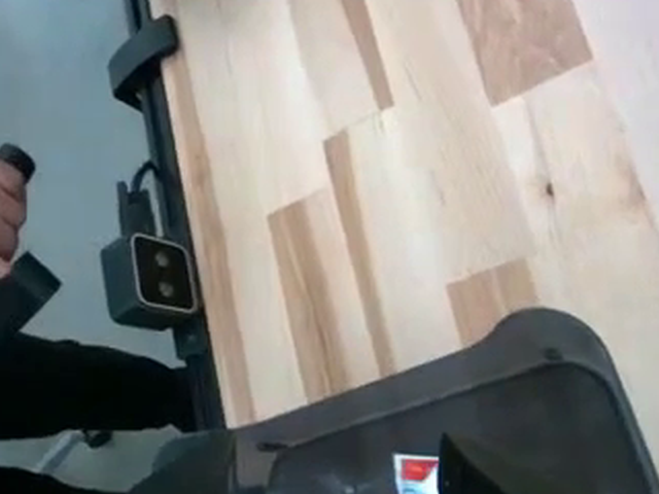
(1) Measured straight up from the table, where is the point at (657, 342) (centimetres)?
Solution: around 0.0 cm
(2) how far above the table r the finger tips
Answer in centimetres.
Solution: around 20.8 cm
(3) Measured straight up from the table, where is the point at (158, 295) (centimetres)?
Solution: around 3.9 cm
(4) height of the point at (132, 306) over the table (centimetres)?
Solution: around 5.2 cm
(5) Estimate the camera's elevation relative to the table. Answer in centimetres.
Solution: around 30.6 cm
